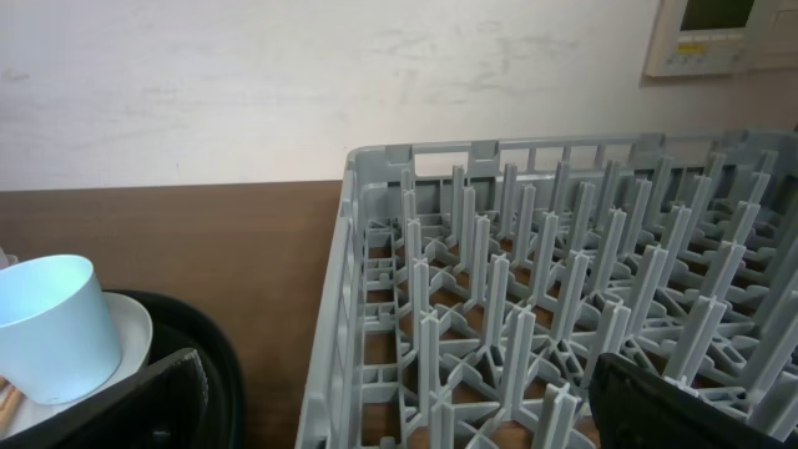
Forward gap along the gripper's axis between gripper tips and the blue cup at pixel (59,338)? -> 0.126 m
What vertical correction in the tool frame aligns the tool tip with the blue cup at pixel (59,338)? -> Down 0.100 m
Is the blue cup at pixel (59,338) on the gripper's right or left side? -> Left
